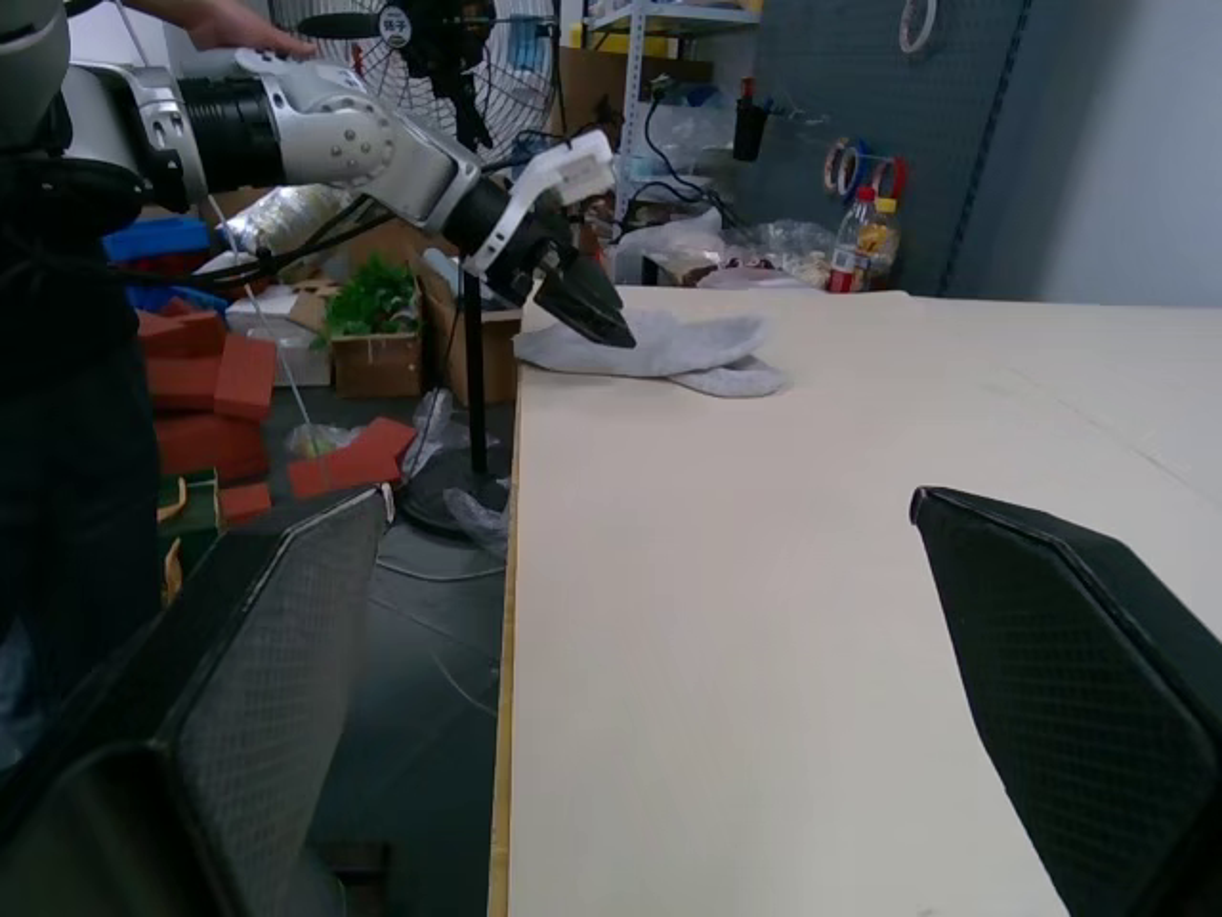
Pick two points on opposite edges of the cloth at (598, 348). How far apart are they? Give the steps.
Physical span ≈ 17.1 cm
Edges: (514, 343), (754, 358)
Apparent span = √((754 − 514)² + (358 − 343)²) = 240 px
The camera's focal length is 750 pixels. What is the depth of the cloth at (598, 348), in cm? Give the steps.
Depth = focal length × physical span / apparent span = 750 × 17.1 / 240 = 53.4 cm
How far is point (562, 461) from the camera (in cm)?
40.4
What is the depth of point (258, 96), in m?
0.369
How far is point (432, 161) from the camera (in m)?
0.431
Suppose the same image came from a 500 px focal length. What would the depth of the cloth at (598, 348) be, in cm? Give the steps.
Depth = focal length × physical span / apparent span = 500 × 17.1 / 240 = 35.6 cm
